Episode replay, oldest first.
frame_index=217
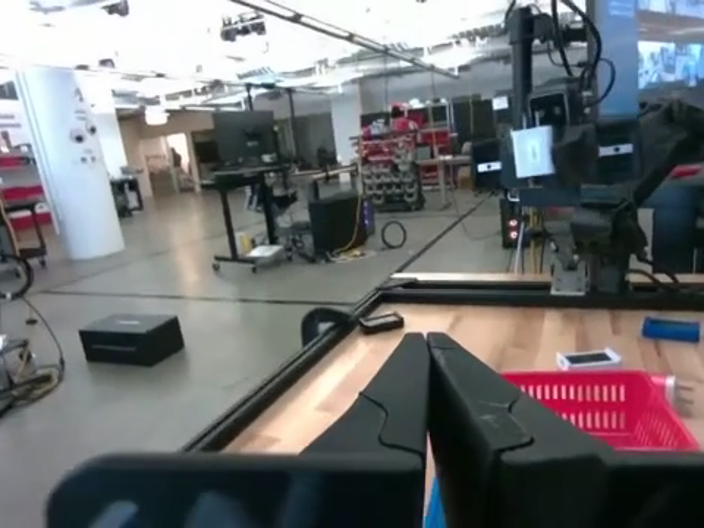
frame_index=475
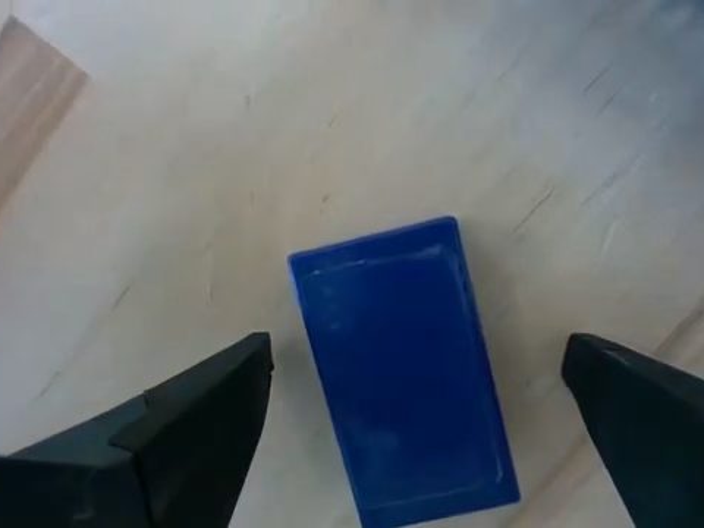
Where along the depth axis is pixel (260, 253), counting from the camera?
about 0.11 m
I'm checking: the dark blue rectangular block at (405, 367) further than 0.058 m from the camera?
yes
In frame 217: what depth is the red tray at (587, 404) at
about 0.40 m
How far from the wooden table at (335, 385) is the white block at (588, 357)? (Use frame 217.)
about 0.29 m
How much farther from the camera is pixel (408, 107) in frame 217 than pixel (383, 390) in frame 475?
5.01 m
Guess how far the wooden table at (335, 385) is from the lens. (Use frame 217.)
about 0.57 m
